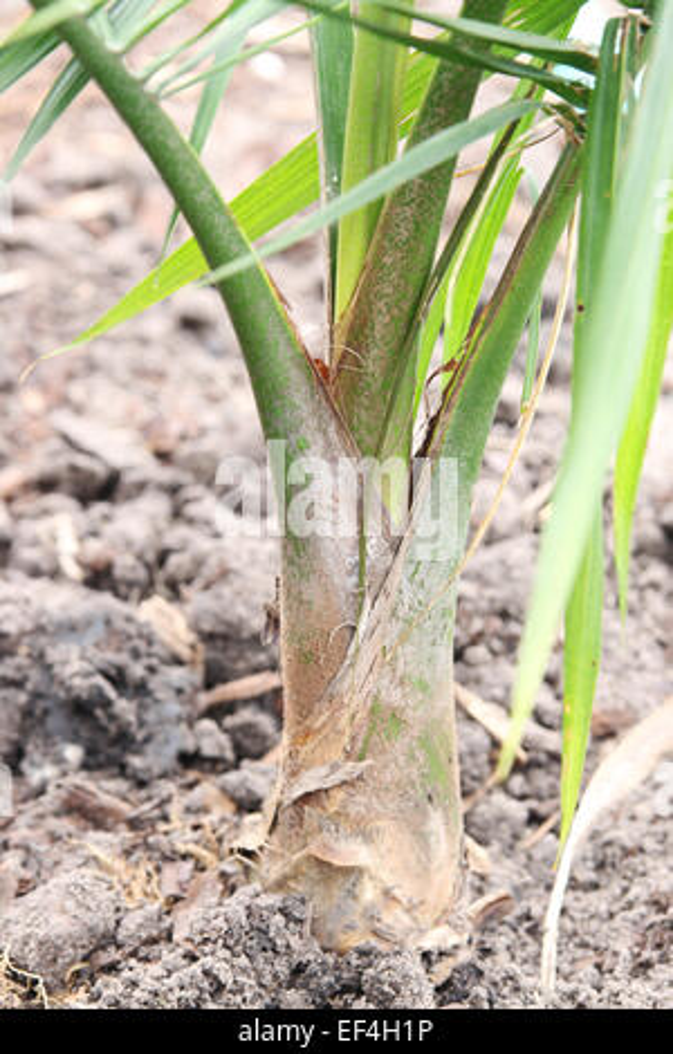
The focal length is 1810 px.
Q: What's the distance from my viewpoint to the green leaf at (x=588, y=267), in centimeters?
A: ~62 cm
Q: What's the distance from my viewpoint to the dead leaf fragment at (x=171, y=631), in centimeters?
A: ~103 cm
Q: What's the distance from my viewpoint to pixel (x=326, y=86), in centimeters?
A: ~73 cm
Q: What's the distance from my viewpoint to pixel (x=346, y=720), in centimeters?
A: ~74 cm
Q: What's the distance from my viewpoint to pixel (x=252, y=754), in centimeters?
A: ~97 cm
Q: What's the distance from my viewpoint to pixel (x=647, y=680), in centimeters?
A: ~102 cm
